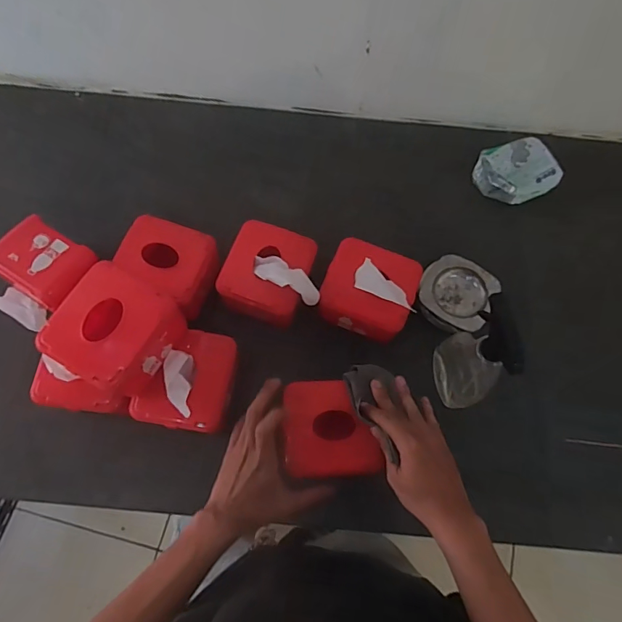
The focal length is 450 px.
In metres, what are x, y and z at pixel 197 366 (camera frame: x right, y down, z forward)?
(-0.146, 0.072, 0.590)

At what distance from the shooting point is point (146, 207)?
2.482ft

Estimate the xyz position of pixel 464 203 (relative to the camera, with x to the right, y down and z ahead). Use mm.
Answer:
(267, -187, 789)

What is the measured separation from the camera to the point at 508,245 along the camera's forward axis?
77.8cm

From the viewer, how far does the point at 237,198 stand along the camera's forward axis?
2.688 ft

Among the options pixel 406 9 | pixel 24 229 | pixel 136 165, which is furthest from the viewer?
pixel 136 165

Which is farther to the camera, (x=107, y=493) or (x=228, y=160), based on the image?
(x=228, y=160)

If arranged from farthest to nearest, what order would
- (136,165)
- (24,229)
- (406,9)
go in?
(136,165), (406,9), (24,229)

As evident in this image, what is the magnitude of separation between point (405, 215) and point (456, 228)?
0.299ft

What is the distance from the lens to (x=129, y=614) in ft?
1.348

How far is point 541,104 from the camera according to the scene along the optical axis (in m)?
0.799

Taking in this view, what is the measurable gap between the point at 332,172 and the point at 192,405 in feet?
1.556

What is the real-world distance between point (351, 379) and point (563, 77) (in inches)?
24.89

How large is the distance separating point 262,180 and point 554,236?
517mm

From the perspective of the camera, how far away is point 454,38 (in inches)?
29.24

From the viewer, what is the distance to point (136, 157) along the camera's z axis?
2.535ft

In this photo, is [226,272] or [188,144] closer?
[226,272]

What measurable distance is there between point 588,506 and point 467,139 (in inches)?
24.09

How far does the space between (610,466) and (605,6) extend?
0.680 meters

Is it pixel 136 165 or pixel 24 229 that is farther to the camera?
pixel 136 165

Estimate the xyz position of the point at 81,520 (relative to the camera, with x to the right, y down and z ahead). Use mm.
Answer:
(-599, 546, 1196)

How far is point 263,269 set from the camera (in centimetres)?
63.4

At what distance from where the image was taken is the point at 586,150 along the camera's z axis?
0.824 metres
